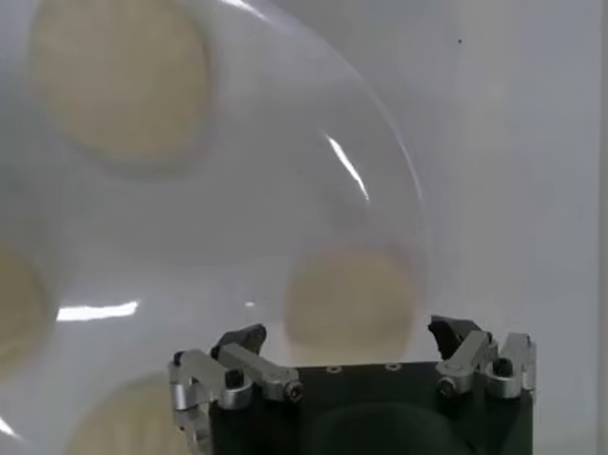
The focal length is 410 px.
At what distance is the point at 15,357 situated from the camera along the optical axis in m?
0.210

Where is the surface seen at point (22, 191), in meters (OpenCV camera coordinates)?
(-0.140, -0.018, 0.211)

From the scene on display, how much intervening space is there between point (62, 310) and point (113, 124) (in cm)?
10.1

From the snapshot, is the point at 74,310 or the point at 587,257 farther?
the point at 587,257

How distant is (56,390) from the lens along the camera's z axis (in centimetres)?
21.6

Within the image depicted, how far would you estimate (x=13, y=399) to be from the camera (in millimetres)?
210

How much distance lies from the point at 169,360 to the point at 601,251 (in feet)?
1.210

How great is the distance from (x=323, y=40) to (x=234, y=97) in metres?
0.065

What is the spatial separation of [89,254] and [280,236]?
0.104 metres

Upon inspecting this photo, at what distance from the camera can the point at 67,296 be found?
218 millimetres

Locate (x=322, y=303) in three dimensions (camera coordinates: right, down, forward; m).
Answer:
(0.012, 0.049, 0.261)

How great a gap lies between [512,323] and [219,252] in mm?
241

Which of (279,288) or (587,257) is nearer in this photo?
(279,288)

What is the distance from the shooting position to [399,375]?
6.06 inches

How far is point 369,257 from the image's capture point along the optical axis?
0.884 feet

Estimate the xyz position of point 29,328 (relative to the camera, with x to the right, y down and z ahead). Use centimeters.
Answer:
(-13.9, 5.1, 21.2)

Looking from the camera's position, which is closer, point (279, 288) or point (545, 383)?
point (279, 288)

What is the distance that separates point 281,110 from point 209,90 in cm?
4.3

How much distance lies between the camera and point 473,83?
1.004 ft

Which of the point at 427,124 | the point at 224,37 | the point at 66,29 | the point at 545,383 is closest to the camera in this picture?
the point at 66,29

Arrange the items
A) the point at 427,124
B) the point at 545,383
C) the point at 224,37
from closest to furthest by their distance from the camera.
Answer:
the point at 224,37, the point at 427,124, the point at 545,383

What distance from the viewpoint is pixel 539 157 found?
0.328 m

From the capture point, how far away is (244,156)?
0.244 meters
